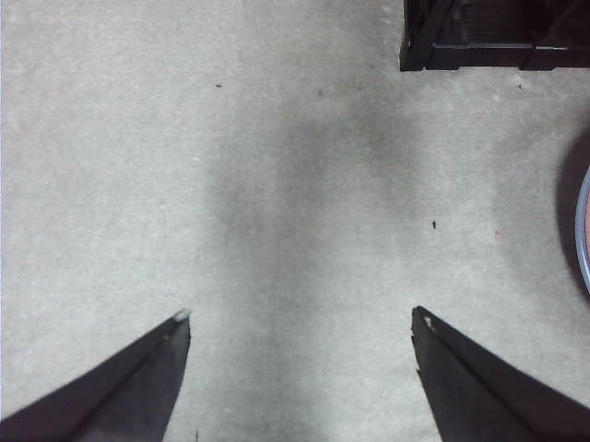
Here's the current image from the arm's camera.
Depth reading at the rack at pixel (489, 35)? No need to be exact.
The rack at pixel (489, 35) sits about 31cm away.
Estimate the distance from the camera to pixel (76, 287). No need to be exact.
28cm or so.
What's the camera depth reading for pixel (374, 203)? No need to be exact.
Pixel (374, 203) sits about 29cm away.
what is distance of pixel (360, 321) to the camera
No need to be exact.
28cm or so.
Estimate how far pixel (426, 259) lies from the rack at pixel (489, 35) in the physical scene. No need to be exact.
Roughly 17cm in a straight line.
From the camera, how far is pixel (426, 259)? No need to be exact.
Depth: 29cm.
Tell me the distance from the viewpoint to pixel (254, 87). No need to be exact.
It's roughly 30cm from the lens.
What's the depth of pixel (295, 401) in this frame? No need to be exact.
I'd say 27cm.
